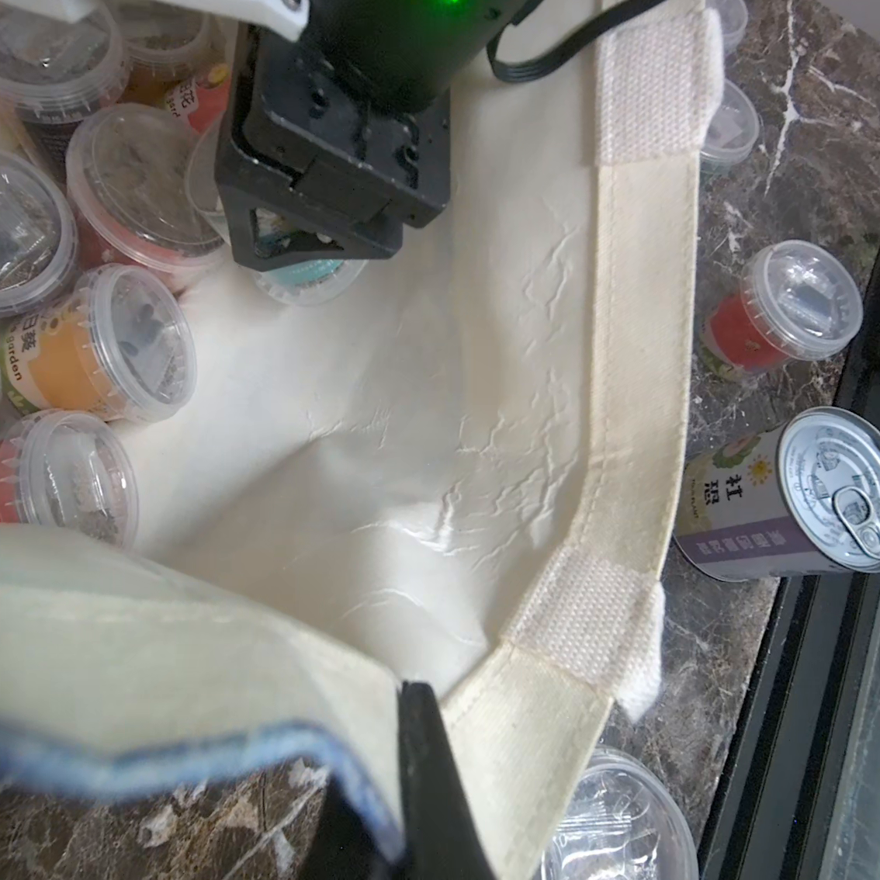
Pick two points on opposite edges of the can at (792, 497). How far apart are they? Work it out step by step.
Real size ≈ 7.0 cm
Opposite edges: (788, 422), (798, 574)
Apparent size = √((798 − 788)² + (574 − 422)²) = 152 px
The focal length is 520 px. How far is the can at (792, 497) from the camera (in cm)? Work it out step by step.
Distance = focal length × real size ÷ apparent size = 520 × 7.0 ÷ 152 = 23.9 cm
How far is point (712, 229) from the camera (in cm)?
39.9
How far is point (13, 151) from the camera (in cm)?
24.3
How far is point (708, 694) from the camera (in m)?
0.290
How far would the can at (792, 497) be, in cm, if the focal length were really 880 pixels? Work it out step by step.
Distance = focal length × real size ÷ apparent size = 880 × 7.0 ÷ 152 = 40.5 cm
